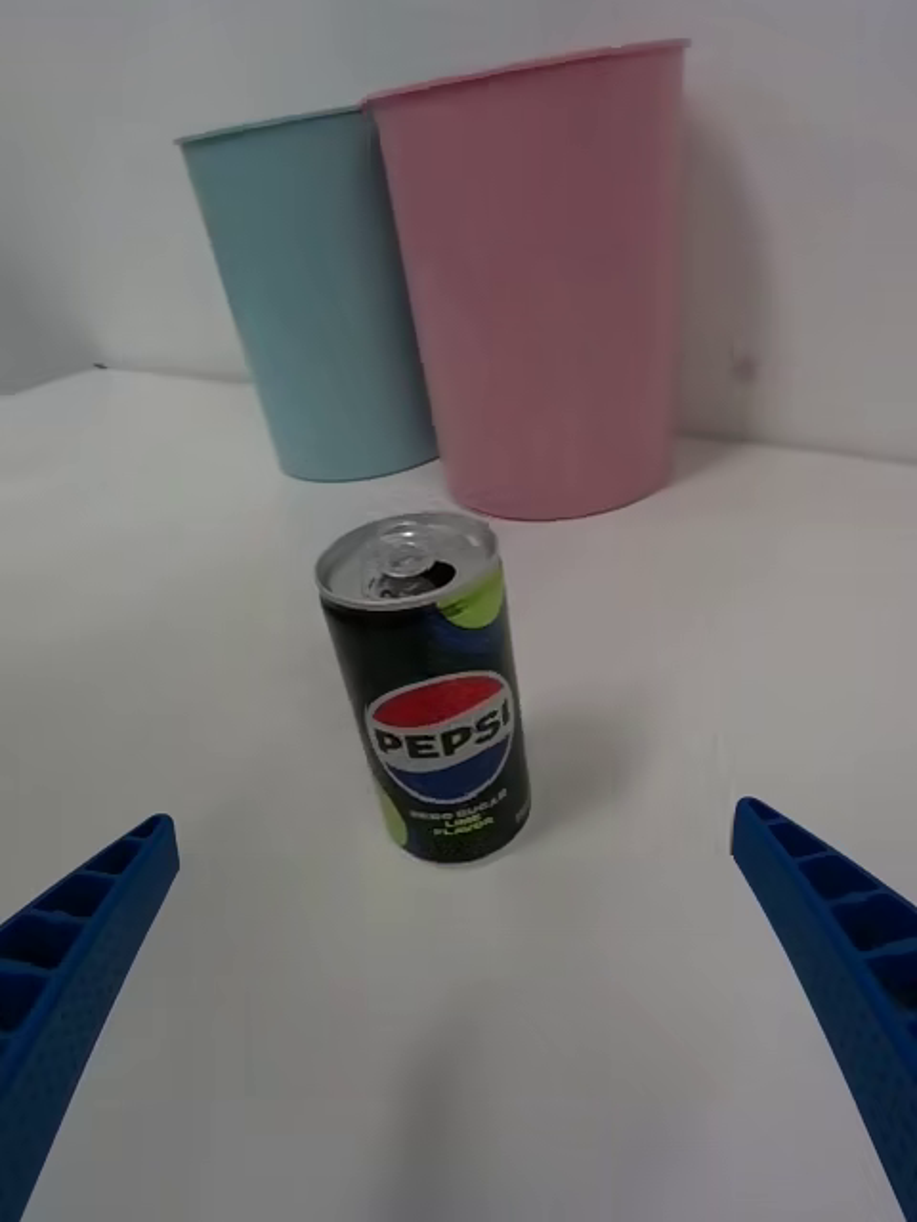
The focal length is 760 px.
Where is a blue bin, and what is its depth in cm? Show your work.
Position in the image: (316, 287)
Edge pixels: (274, 121), (346, 480)
Size in pixels = sqrt((346 - 274)^2 + (480 - 121)^2) = 366 px
True size: about 21.9 cm
Distance = focal length * true size / size in pixels = 760 * 21.9 / 366 = 45.5 cm
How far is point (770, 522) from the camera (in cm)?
40.5
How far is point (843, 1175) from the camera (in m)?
0.161
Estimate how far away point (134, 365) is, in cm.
95.6
